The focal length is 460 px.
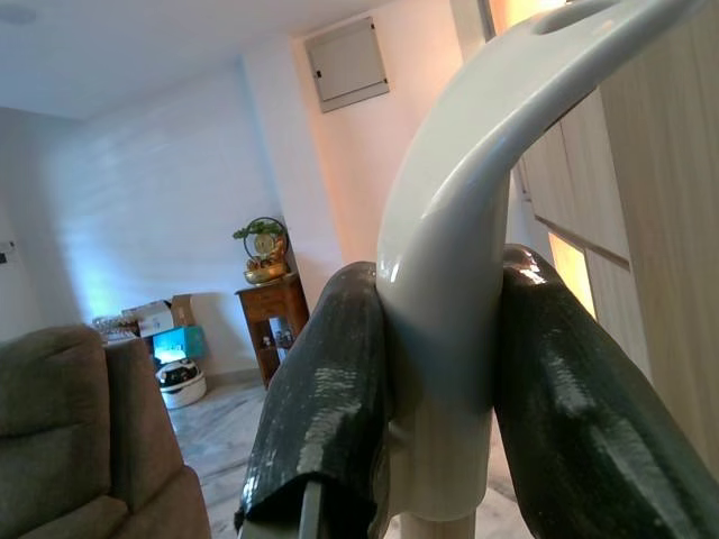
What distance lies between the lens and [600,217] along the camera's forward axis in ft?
3.10

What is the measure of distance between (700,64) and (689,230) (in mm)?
263

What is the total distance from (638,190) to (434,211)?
2.786ft

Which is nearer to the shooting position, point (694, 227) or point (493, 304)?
point (493, 304)

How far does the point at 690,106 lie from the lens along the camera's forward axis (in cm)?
73.6

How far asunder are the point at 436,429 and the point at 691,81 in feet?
2.92

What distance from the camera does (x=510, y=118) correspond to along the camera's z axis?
60 millimetres

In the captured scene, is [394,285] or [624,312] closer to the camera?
[394,285]

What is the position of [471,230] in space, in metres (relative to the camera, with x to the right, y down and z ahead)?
(0.015, -0.005, 0.065)

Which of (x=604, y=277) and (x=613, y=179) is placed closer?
(x=613, y=179)

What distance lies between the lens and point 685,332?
0.78m

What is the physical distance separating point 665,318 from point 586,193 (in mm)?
345

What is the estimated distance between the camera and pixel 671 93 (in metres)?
0.74

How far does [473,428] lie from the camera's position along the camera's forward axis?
8.4 centimetres

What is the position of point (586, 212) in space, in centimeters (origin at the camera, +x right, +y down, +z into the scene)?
(51.8, -12.0, 106.3)

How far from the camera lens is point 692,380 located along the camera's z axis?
78.7cm

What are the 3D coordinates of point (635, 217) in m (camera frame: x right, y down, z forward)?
(0.463, -0.080, 0.781)

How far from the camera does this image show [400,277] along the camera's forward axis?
70 millimetres

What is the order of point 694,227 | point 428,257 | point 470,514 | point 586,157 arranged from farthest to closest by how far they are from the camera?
point 586,157 → point 694,227 → point 470,514 → point 428,257

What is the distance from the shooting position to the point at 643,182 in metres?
0.77

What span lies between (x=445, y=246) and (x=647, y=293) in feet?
2.85

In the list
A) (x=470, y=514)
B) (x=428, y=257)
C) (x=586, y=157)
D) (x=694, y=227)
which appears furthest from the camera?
(x=586, y=157)

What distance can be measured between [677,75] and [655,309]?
15.13 inches
